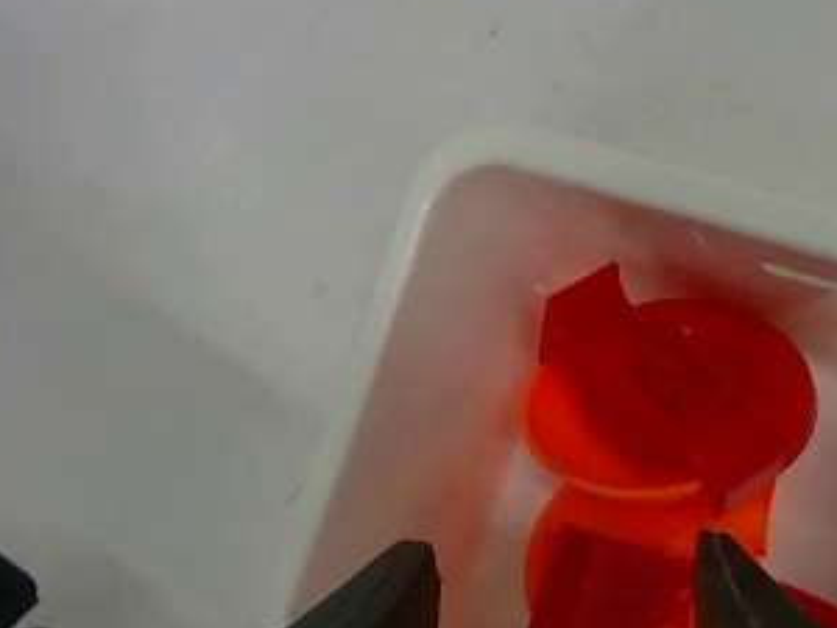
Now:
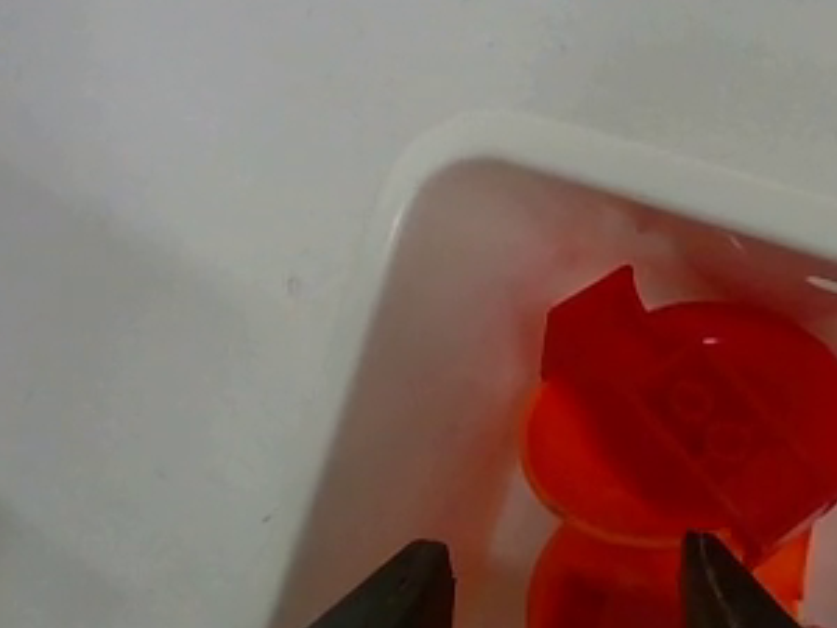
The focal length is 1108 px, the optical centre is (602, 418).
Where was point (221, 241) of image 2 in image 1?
[255, 251]
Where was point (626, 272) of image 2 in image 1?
[613, 268]
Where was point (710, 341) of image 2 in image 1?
[686, 331]
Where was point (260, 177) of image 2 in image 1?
[291, 195]
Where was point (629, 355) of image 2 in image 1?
[615, 339]
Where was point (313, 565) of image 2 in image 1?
[348, 508]
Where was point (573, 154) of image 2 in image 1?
[569, 163]
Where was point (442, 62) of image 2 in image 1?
[452, 96]
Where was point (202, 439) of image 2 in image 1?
[235, 426]
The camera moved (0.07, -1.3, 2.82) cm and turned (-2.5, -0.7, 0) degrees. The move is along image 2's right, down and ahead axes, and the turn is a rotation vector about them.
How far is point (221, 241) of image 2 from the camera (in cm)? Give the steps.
Same point in image 1: (255, 251)
Lens distortion: small
With the camera's turn undone = (255, 251) rotated by (2.5, 0.7, 0) degrees = (267, 202)
Disparity in x = 267 - 221 = 46 px
Pixels from centre = 267 - 602 = -335 px
Depth = (focal length * move right - pixels from centre * move ahead) / disparity = (1108 * 0.07 - (-335) * 2.82) / 46 = (77.56 - (-944.7)) / 46 = 1022.26 / 46 = 22.2 cm
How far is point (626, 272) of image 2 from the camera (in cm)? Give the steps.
Same point in image 1: (613, 268)
Lens distortion: small
With the camera's turn undone = (613, 268) rotated by (2.5, 0.7, 0) degrees = (627, 218)
Disparity in y = 218 - 272 = -54 px
Pixels from centre = 218 - 418 = -200 px
Depth = (focal length * move down - pixels from centre * move ahead) / disparity = (1108 * (-1.3) - (-200) * 2.82) / (-54) = (-1440.4 - (-564)) / (-54) = -876.4 / (-54) = 16.2 cm
